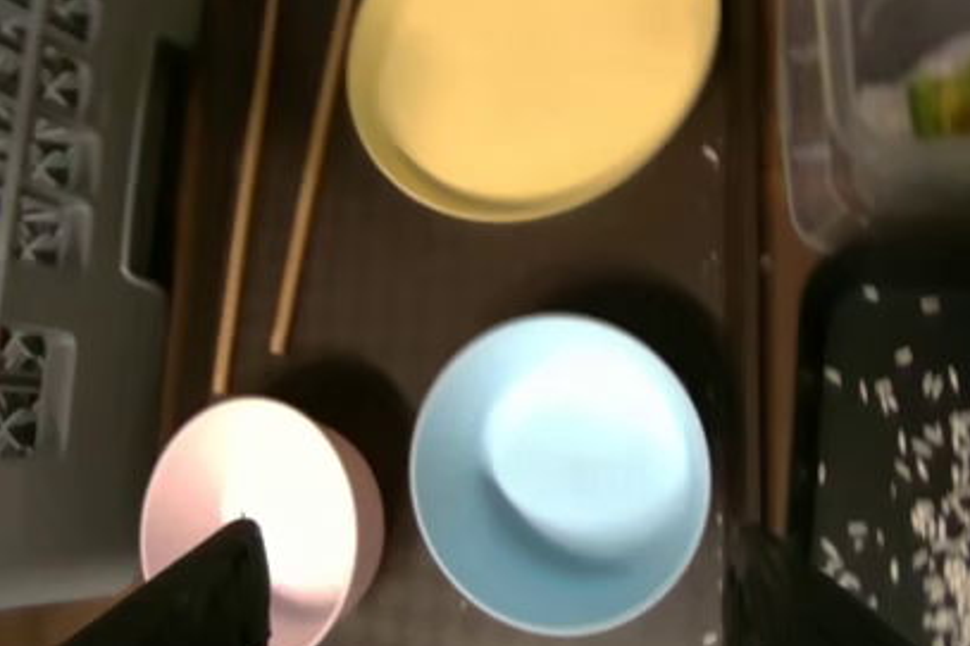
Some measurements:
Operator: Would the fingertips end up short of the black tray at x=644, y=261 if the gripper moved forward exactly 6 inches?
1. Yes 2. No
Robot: 1
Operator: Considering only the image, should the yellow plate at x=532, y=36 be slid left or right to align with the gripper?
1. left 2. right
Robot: 1
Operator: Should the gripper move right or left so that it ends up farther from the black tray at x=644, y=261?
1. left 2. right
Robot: 1
